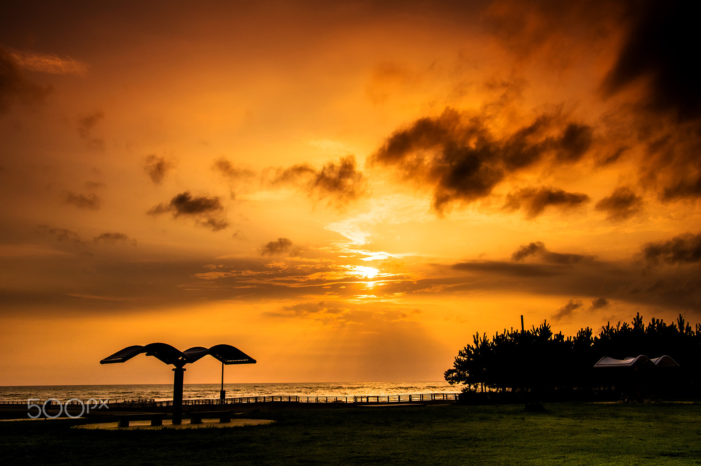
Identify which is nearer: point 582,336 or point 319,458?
point 319,458

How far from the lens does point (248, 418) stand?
30438 mm

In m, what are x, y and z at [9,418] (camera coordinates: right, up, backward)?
(-21.30, -11.58, -31.94)

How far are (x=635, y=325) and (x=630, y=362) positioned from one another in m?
29.9

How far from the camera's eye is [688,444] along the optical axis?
16969mm

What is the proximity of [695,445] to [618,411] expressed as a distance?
16.4 meters

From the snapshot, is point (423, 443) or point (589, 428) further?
point (589, 428)

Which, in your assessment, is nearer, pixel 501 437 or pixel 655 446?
pixel 655 446

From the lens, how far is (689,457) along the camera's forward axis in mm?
14570

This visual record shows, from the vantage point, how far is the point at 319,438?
20.4 metres

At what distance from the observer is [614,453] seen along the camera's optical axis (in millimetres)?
15562

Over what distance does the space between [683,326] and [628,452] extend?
184 feet

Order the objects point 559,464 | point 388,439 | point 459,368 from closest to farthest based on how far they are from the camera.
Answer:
point 559,464, point 388,439, point 459,368

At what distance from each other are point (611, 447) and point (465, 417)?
46.8ft

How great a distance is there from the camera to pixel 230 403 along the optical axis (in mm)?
54906

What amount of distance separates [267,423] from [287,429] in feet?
11.1

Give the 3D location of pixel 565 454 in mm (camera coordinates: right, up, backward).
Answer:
(6486, -6698, -15414)

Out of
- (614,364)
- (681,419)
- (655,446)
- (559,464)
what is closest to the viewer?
(559,464)

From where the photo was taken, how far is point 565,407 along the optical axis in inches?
1442

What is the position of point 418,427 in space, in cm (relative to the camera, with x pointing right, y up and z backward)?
(328, -940, -2472)

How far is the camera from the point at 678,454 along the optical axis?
15023mm

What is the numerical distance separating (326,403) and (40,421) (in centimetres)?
2785

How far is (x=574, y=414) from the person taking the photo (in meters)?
30.1
